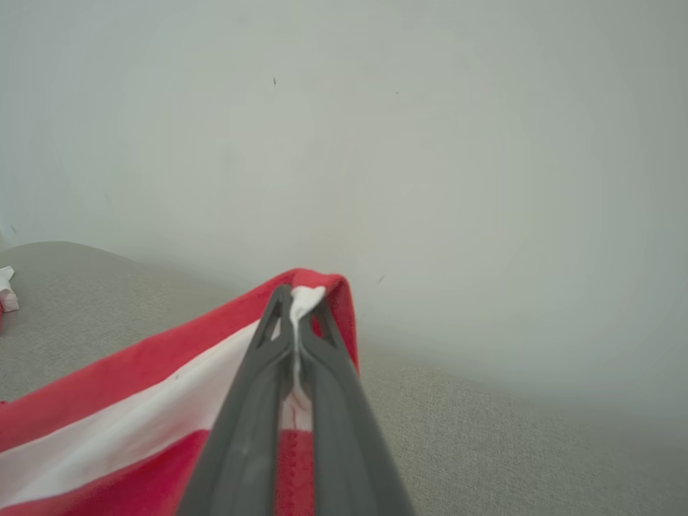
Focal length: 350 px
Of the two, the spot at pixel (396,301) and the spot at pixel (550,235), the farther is the spot at pixel (396,301).
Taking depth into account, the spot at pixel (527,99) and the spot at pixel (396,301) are 29 centimetres apart.
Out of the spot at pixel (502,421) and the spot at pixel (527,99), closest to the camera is the spot at pixel (502,421).
